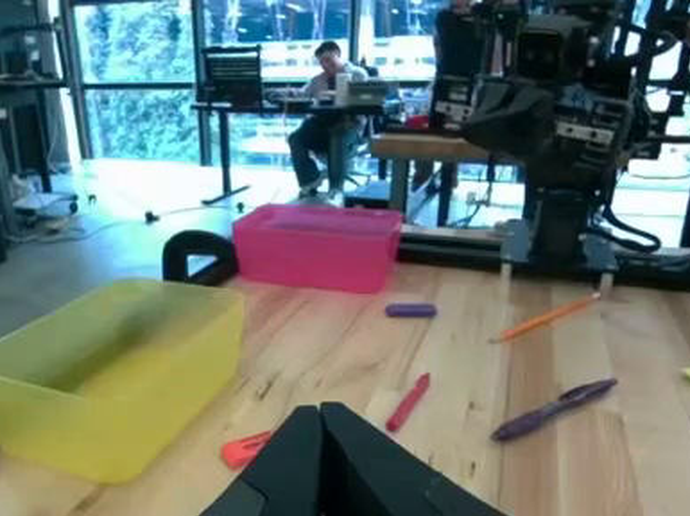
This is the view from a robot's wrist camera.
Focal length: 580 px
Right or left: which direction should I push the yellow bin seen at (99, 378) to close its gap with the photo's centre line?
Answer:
Right.
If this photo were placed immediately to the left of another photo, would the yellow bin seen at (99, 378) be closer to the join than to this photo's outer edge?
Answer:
No.
